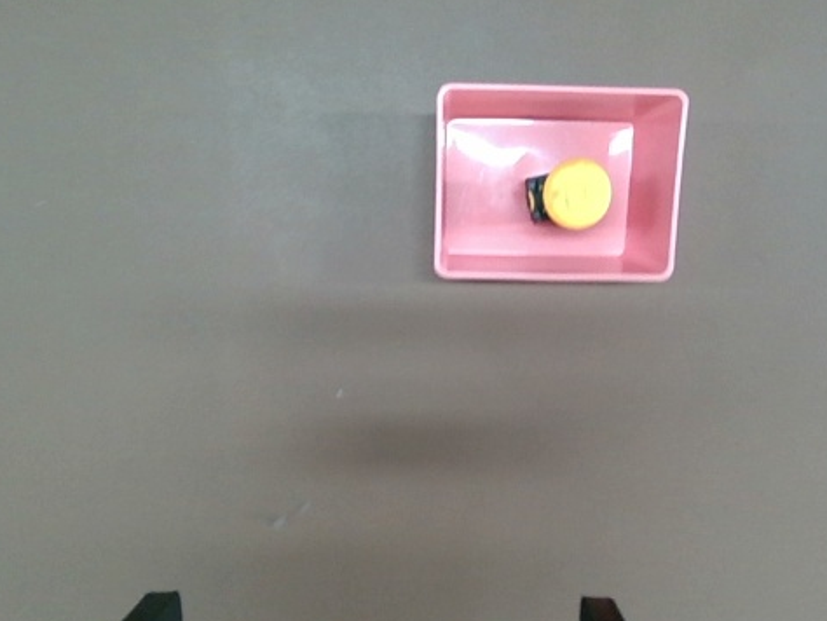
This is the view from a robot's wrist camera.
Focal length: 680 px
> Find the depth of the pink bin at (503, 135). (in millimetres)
That's 447mm.
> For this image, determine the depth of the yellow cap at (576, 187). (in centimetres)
I'd estimate 38.1cm.
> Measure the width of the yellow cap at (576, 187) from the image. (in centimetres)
About 3.9cm, judging by the image.
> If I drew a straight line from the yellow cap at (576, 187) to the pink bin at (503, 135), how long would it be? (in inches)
Just about 3.6in.
